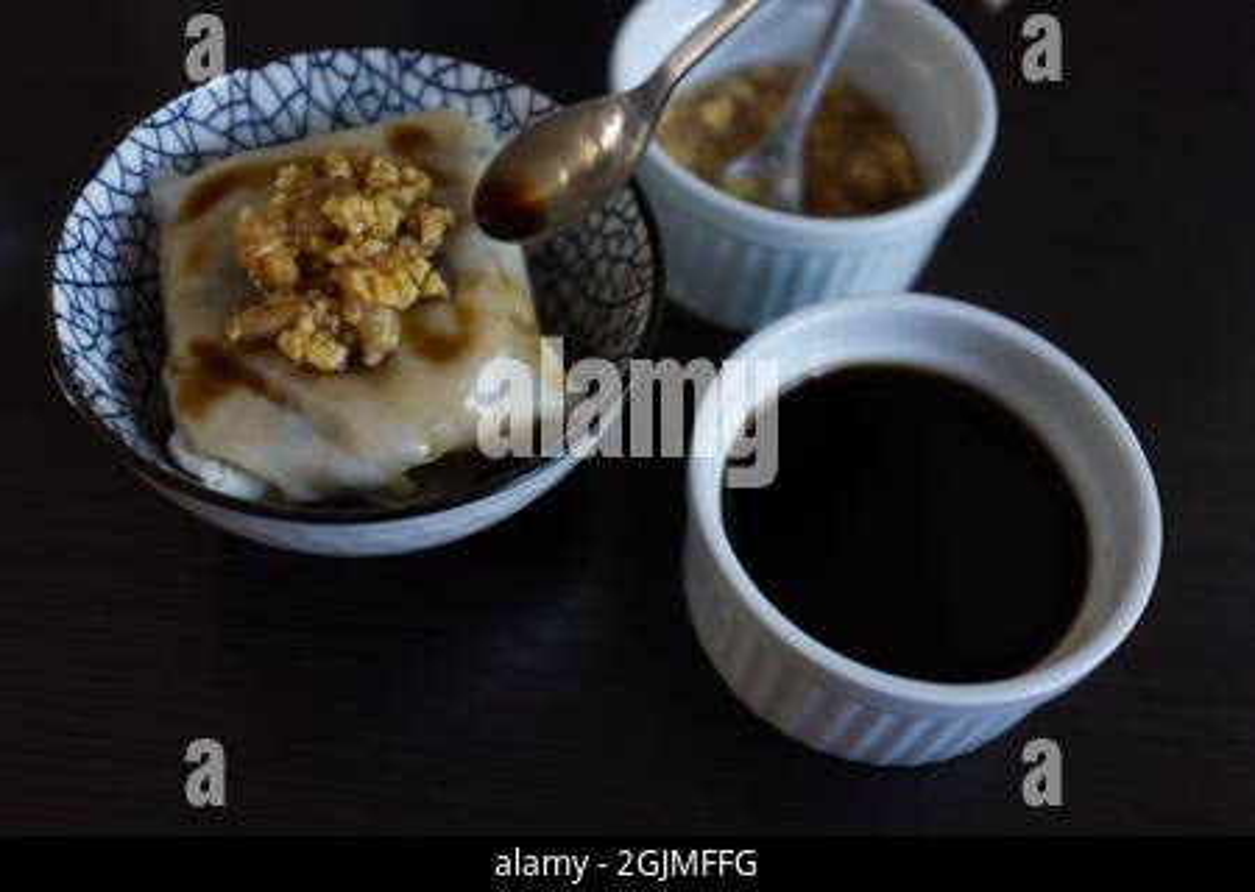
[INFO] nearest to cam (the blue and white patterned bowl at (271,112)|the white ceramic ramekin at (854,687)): The white ceramic ramekin.
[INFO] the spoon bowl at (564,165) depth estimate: 351 millimetres.
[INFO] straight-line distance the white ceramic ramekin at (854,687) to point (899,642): 23 millimetres.
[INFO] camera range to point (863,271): 399 millimetres.
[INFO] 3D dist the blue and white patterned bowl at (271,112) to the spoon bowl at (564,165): 67 millimetres.
